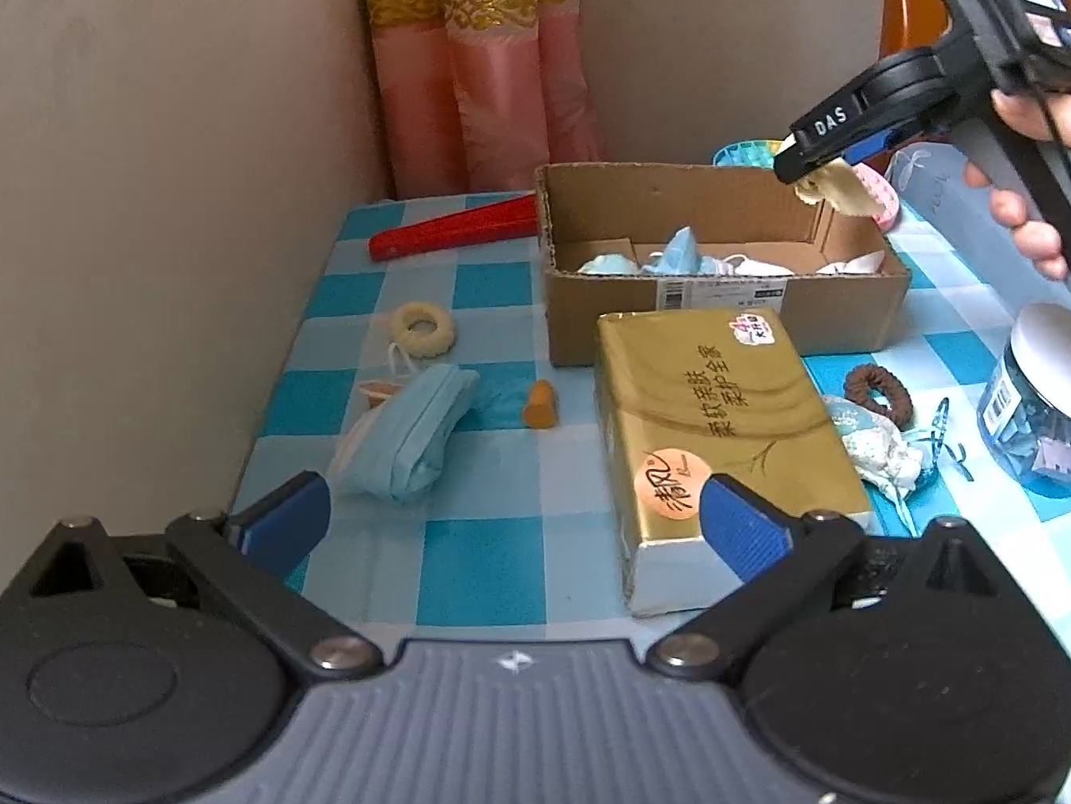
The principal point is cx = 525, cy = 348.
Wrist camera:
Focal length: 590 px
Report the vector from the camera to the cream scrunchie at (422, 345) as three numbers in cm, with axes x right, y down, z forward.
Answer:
[-5.7, 0.3, 36.1]
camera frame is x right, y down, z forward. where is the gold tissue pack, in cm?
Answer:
[7.9, 2.2, 24.0]
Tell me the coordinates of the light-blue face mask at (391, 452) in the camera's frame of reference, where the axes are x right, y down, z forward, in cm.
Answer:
[-5.7, 5.1, 26.5]
